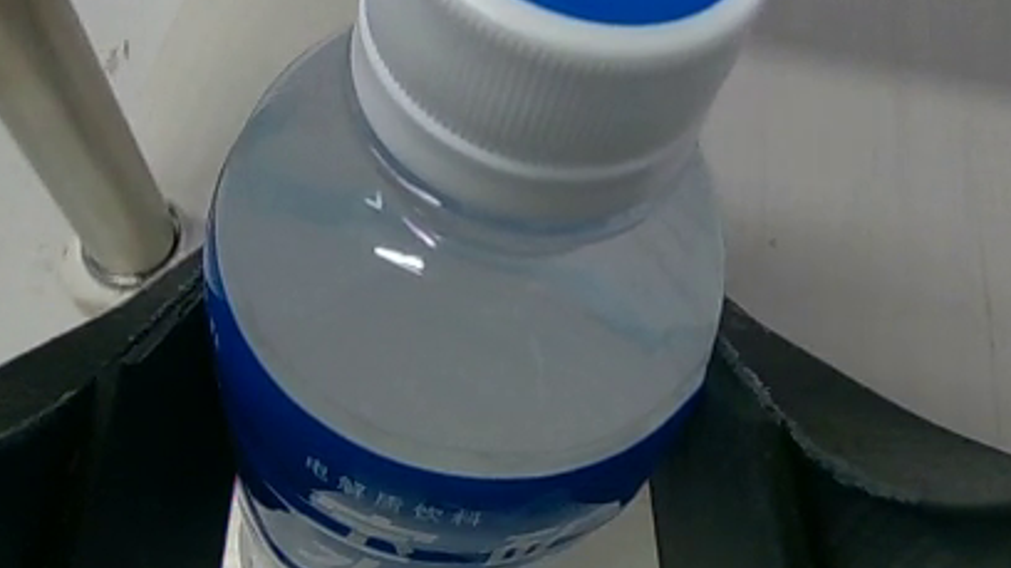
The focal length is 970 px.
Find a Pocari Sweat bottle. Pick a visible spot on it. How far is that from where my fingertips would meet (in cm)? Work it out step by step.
Where the fingertips would meet: pixel (453, 260), depth ≈ 14.9 cm
Pocari Sweat bottle: pixel (464, 249), depth ≈ 9.1 cm
Forward = object depth - fingertip depth = 9.1 - 14.9 = -5.8 cm
Right of the fingertips ≈ 0.3 cm
Down from the fingertips ≈ -0.8 cm
Distance = √(forward² + right² + down²) = √((-5.8)² + 0.3² + (-0.8)²) = 5.9 cm
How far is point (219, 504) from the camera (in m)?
0.120
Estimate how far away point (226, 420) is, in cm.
11.7
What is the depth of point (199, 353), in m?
0.111
